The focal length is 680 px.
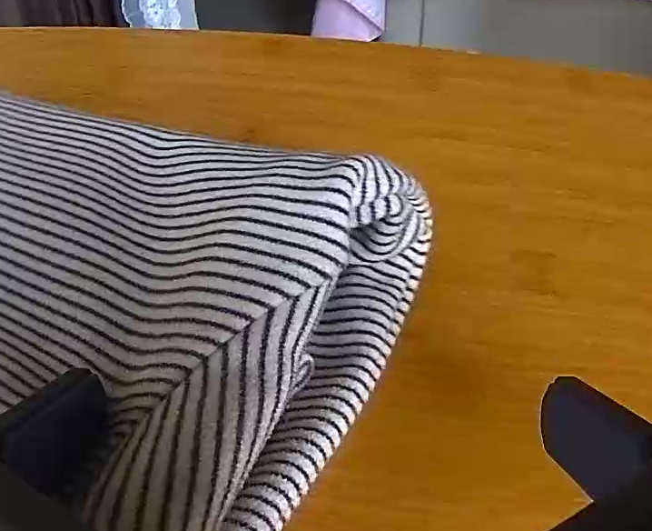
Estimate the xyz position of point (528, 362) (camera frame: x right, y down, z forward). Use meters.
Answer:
(0.061, 0.030, 0.200)

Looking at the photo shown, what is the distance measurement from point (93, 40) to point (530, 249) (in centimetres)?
27.8

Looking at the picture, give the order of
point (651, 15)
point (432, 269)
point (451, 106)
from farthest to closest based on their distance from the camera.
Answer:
point (651, 15), point (451, 106), point (432, 269)

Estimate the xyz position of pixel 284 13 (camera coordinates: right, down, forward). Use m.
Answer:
(-0.106, -0.647, 1.664)

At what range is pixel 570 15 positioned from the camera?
1104mm

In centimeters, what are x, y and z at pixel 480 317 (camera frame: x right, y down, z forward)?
(4.9, 1.7, 21.3)

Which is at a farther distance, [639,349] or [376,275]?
[639,349]

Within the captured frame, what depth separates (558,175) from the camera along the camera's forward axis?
0.878 feet

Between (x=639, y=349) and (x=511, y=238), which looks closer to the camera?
(x=639, y=349)

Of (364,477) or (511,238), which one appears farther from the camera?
(511,238)

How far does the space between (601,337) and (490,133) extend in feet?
0.390

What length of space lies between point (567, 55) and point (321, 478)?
1.176 meters

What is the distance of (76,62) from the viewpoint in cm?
34.9

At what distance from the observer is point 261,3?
171.1cm

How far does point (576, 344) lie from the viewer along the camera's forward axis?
20.4 cm

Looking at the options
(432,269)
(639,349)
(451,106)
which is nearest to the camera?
(639,349)

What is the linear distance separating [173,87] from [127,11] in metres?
0.588

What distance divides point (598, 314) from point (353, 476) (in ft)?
0.326

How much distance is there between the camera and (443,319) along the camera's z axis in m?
0.213

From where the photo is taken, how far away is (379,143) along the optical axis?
28.4 cm

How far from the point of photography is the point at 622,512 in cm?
7.0

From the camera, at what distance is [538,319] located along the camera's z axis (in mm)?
212
